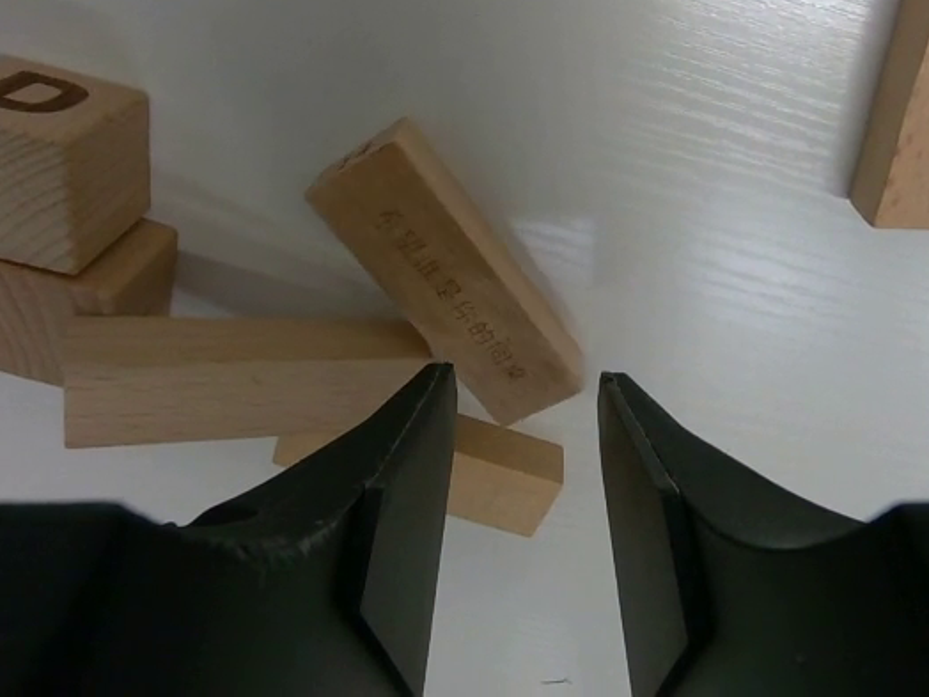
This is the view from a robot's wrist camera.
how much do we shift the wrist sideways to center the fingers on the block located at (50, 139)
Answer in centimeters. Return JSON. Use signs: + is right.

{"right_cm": -8.3}

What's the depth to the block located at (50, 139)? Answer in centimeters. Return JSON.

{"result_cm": 12.2}

